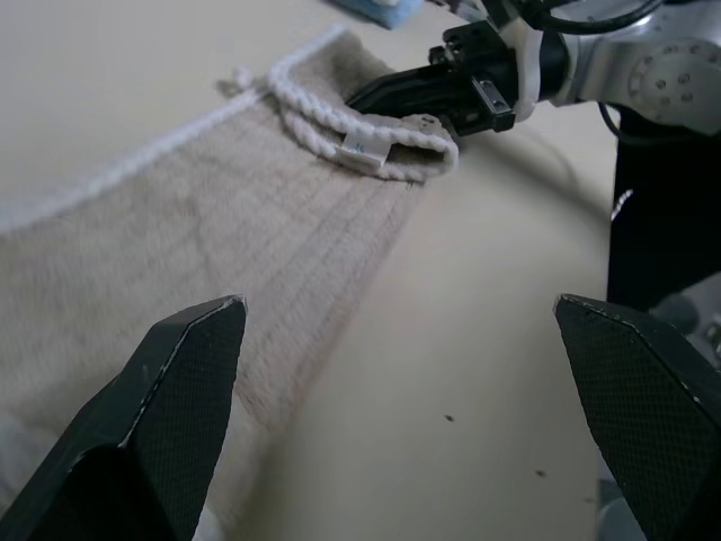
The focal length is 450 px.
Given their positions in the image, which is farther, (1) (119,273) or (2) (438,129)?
(2) (438,129)

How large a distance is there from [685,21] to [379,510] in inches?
12.34

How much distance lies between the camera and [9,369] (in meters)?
0.116

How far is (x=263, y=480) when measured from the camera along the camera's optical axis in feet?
0.398

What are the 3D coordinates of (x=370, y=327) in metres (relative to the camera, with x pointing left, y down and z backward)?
(-0.003, 0.021, -0.172)

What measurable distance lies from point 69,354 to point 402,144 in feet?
0.638

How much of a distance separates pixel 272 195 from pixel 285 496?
0.425 ft

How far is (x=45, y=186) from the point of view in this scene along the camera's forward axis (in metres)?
0.163

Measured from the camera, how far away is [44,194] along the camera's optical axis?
0.160 metres

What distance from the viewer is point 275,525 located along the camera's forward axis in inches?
4.53

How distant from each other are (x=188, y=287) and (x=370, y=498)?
0.296ft

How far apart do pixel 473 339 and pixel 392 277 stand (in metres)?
0.043

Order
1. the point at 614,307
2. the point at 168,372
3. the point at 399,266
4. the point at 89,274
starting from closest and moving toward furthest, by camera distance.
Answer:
the point at 168,372 → the point at 614,307 → the point at 89,274 → the point at 399,266

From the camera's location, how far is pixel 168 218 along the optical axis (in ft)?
0.567

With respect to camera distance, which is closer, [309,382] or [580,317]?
[580,317]

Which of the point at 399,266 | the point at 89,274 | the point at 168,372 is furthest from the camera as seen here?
the point at 399,266

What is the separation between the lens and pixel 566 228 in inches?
11.37

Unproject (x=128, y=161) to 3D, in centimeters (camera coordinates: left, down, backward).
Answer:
(9.8, -4.7, -18.7)

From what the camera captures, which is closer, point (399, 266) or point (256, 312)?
point (256, 312)

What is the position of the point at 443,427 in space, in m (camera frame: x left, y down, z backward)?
(-0.029, 0.054, -0.154)

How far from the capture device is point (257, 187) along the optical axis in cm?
20.5

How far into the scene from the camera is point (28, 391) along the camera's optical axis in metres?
0.113

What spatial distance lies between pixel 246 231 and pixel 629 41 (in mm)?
258
